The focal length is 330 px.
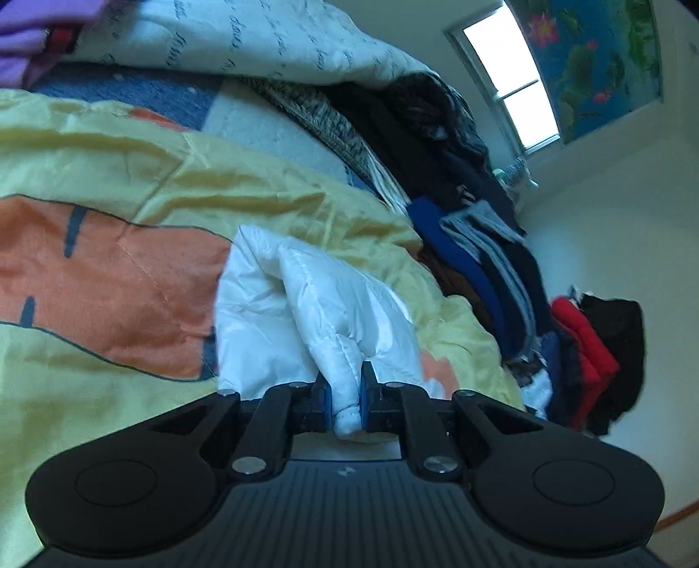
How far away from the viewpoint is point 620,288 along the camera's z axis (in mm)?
1674

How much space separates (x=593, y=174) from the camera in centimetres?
201.4

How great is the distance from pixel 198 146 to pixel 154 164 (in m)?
0.042

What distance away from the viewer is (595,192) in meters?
1.983

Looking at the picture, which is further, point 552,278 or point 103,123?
point 552,278

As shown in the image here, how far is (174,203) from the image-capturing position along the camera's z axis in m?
0.163

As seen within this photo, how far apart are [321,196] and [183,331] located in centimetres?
18.1

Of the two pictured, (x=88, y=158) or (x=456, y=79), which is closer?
(x=88, y=158)

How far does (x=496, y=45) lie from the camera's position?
1276 mm

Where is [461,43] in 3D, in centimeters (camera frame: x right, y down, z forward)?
(62.2, -130.2, 128.0)

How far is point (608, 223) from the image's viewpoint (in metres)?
1.856

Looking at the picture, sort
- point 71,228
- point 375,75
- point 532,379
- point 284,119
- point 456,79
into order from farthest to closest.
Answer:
1. point 456,79
2. point 532,379
3. point 375,75
4. point 284,119
5. point 71,228

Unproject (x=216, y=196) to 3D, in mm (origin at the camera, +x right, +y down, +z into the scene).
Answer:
(-78, -58, 186)

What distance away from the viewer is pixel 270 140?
0.320 meters

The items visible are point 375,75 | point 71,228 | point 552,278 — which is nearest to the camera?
point 71,228

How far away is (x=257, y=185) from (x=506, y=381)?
1.665 feet

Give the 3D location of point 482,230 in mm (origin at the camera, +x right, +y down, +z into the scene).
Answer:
(220, -94, 479)

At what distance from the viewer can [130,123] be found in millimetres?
144

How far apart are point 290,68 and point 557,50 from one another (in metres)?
1.903

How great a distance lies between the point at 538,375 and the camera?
0.649 metres

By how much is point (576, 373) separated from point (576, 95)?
5.655ft

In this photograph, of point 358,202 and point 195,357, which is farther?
point 358,202

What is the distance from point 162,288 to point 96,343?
45mm
